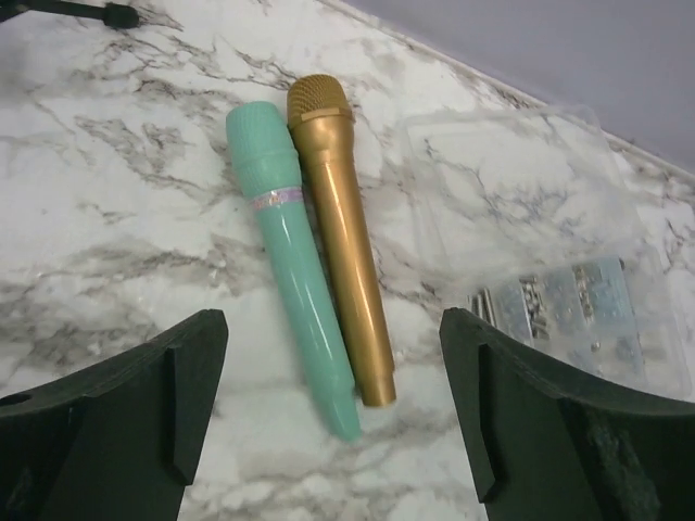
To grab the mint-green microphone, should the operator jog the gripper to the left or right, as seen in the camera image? left
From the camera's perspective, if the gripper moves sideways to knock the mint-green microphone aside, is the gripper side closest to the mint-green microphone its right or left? left
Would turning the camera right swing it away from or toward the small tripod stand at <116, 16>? away from
